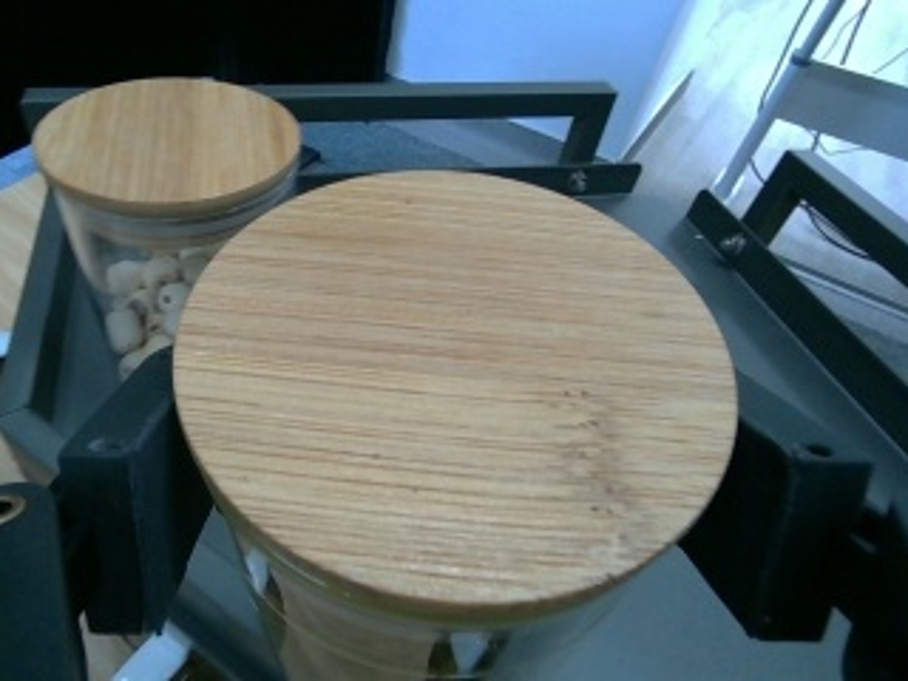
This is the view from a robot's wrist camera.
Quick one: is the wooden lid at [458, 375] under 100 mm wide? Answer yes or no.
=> yes
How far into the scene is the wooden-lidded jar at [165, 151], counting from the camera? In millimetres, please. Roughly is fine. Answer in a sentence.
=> The wooden-lidded jar at [165, 151] is at a depth of 153 mm.
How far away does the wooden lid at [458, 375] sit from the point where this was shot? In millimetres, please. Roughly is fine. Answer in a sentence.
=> Judging by eye, the wooden lid at [458, 375] is 61 mm from the camera.
